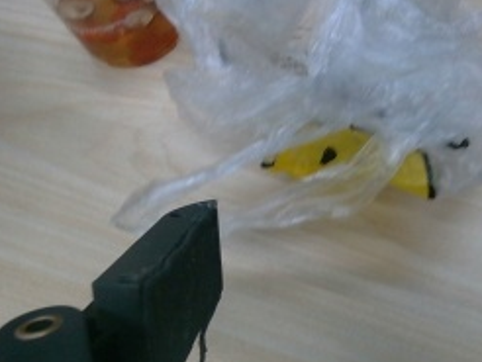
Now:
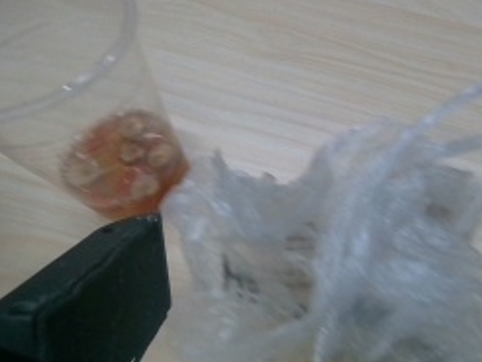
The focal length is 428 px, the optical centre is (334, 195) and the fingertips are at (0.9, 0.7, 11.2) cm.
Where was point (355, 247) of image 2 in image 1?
[347, 23]
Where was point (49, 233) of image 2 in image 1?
[47, 79]
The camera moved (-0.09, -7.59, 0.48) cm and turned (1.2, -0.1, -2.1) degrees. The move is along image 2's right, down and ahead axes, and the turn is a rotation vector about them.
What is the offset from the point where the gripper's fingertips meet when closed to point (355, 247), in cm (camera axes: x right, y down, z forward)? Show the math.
In image 1: (347, 23)
Lens distortion: small
Corrected for the turn = (347, 23) rotated by (-1.2, 0.1, 2.1) degrees = (354, 34)
Disparity in y = 34 − 247 = -213 px
Pixels from centre = 34 − 195 = -161 px
Depth = (focal length × move down − pixels from centre × move ahead) ÷ disparity = (428 × (-7.59) − (-161) × 0.48) ÷ (-213) = (-3248.52 − (-77.28)) ÷ (-213) = -3171.24 ÷ (-213) = 14.9 cm
Right of the camera = (x − centre x) × depth ÷ focal length = (355 − 334) × 14.9 ÷ 428 = 0.7 cm
Down from the camera = (y − centre y) × depth ÷ focal length = (247 − 195) × 14.9 ÷ 428 = 1.8 cm
Offset = (right, down, depth) − fingertips = (0.7, 1.8, 14.9) − (0.9, 0.7, 11.2) = (-0.2, 1.1, 3.7) cm
Would the fingertips close on that exact spot? no
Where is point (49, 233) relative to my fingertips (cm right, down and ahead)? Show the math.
In image 1: (47, 79)
Lens distortion: small
Corrected for the turn = (47, 79) rotated by (-1.2, 0.1, 2.1) degrees = (54, 78)
Disparity in y = 78 − 233 = -155 px
Pixels from centre = 78 − 195 = -117 px
Depth = (focal length × move down − pixels from centre × move ahead) ÷ disparity = (428 × (-7.59) − (-117) × 0.48) ÷ (-155) = (-3248.52 − (-56.16)) ÷ (-155) = -3192.36 ÷ (-155) = 20.6 cm
Right of the camera = (x − centre x) × depth ÷ focal length = (49 − 334) × 20.6 ÷ 428 = -13.7 cm
Down from the camera = (y − centre y) × depth ÷ focal length = (233 − 195) × 20.6 ÷ 428 = 1.8 cm
Offset = (right, down, depth) − fingertips = (-13.7, 1.8, 20.6) − (0.9, 0.7, 11.2) = (-14.6, 1.1, 9.4) cm
Would the fingertips close on that exact spot? no
